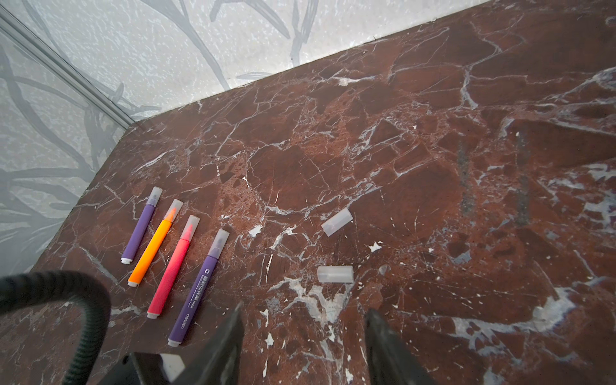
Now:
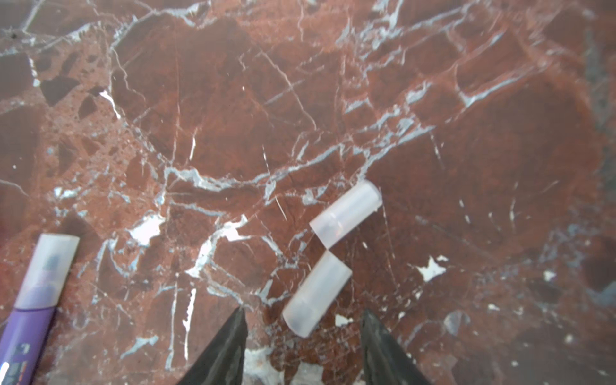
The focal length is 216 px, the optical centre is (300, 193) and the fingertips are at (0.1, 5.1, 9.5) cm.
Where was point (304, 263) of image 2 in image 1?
[318, 244]
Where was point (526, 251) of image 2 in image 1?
[420, 239]
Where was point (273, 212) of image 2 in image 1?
[307, 223]
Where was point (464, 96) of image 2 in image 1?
[397, 173]
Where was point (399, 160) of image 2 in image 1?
[364, 200]
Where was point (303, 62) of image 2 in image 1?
[326, 162]
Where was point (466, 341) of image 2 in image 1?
[388, 278]
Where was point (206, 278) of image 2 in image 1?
[277, 249]
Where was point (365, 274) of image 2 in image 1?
[344, 248]
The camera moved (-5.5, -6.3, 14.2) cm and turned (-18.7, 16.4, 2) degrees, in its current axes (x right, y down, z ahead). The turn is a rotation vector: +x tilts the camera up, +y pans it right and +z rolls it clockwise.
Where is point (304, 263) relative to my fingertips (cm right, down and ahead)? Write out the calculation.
In image 1: (318, 244)
Lens distortion: small
Corrected for the turn = (318, 244) rotated by (18.7, -16.4, -2) degrees = (256, 173)
Disparity in y = 173 - 263 = -90 px
Pixels from centre = 173 - 193 = -20 px
Depth = (focal length * move down - pixels from centre * move ahead) / disparity = (216 * (-6.3) - (-20) * 14.2) / (-90) = (-1360.8 - (-284)) / (-90) = -1076.8 / (-90) = 12.0 cm
Right of the camera ~ 0.2 cm
Down from the camera ~ 3.6 cm
From the fingertips = (right, down, depth) - fingertips = (0.2, 3.6, 12.0) - (0.1, 5.1, 9.5) = (0.1, -1.5, 2.5) cm
Between the fingers? no
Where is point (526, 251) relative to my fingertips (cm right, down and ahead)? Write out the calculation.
In image 1: (420, 239)
Lens distortion: small
Corrected for the turn = (420, 239) rotated by (18.7, -16.4, -2) degrees = (347, 163)
Disparity in x = 347 - 526 = -179 px
Pixels from centre = 347 - 300 = 47 px
Depth = (focal length * move right - pixels from centre * move ahead) / disparity = (216 * (-5.5) - 47 * 14.2) / (-179) = (-1188 - 667.4) / (-179) = -1855.4 / (-179) = 10.4 cm
Right of the camera ~ 10.9 cm
Down from the camera ~ 2.6 cm
From the fingertips = (right, down, depth) - fingertips = (10.9, 2.6, 10.4) - (0.1, 5.1, 9.5) = (10.8, -2.5, 0.9) cm
Between the fingers? no
